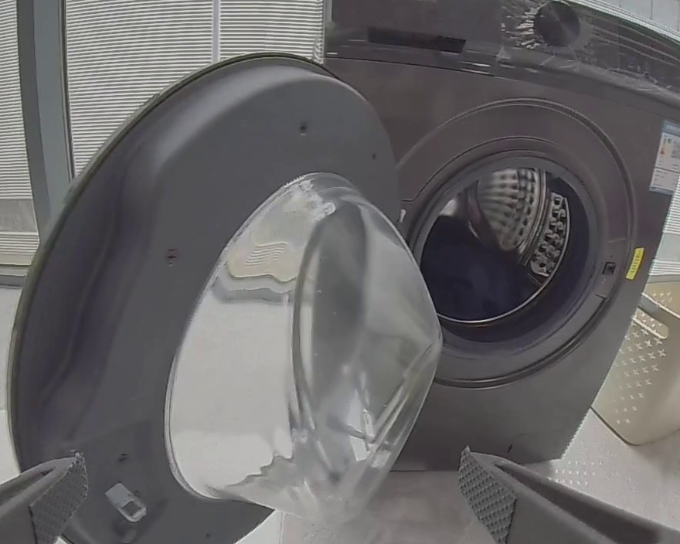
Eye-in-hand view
Can you tell how far pixel (215, 357) is from the camera in meters? A rough figure will do. Use a full sentence.

The image puts pixel (215, 357) at a depth of 0.22 metres.

Estimate depth: pixel (49, 121). Answer in meters. A rough figure will do. Use a full sentence.

The image puts pixel (49, 121) at a depth of 0.96 metres.

Give me the range from the camera to the door @ (175, 287). Answer in meters. A rough figure will do. Use a full sentence.

The image puts the door @ (175, 287) at a depth of 0.19 metres.

Is the distance from the camera to pixel (307, 285) greater than the distance to pixel (375, 4)?

No

For this image, determine the depth of pixel (486, 326). Answer in meters. A rough figure will do. Use a full sentence.

Looking through the camera, pixel (486, 326) is about 0.70 metres away.

Depth estimate for pixel (50, 122), please. Answer in meters. A rough figure will do. Use a full sentence.

The distance between the lens and pixel (50, 122) is 0.97 metres.

How far off is pixel (115, 284) from whoever took this picture in meters? A rough figure will do. Use a full sentence.

From the lens, pixel (115, 284) is about 0.17 metres away.

